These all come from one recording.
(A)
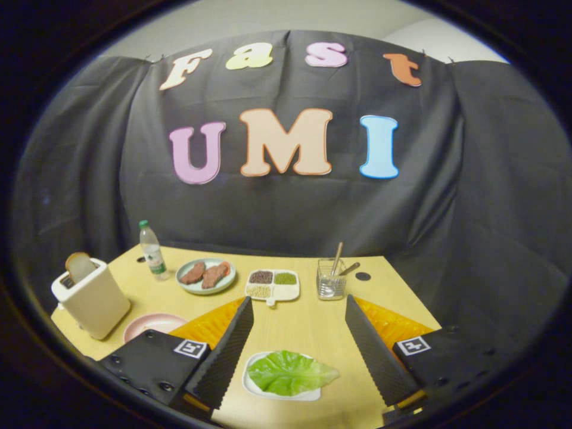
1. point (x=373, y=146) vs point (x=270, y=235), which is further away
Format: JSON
{"value": "point (x=270, y=235)"}
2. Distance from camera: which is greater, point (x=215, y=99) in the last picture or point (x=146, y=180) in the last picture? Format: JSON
{"value": "point (x=146, y=180) in the last picture"}
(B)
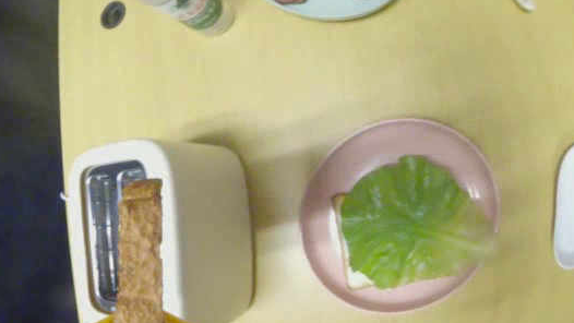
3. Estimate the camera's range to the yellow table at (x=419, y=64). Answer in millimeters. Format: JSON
{"value_mm": 370}
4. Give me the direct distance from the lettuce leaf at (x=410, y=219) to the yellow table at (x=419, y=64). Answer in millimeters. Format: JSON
{"value_mm": 185}
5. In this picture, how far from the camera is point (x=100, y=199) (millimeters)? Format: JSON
{"value_mm": 287}
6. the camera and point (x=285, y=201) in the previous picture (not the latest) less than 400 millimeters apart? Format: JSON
{"value": false}
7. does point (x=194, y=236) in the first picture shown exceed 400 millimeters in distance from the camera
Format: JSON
{"value": true}
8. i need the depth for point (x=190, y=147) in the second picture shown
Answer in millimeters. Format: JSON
{"value_mm": 308}
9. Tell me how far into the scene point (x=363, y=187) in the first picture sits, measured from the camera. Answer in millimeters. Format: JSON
{"value_mm": 732}
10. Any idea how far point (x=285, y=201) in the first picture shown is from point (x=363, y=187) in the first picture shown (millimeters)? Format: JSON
{"value_mm": 322}
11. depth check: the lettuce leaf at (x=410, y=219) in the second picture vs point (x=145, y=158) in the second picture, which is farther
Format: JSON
{"value": "lettuce leaf at (x=410, y=219) in the second picture"}
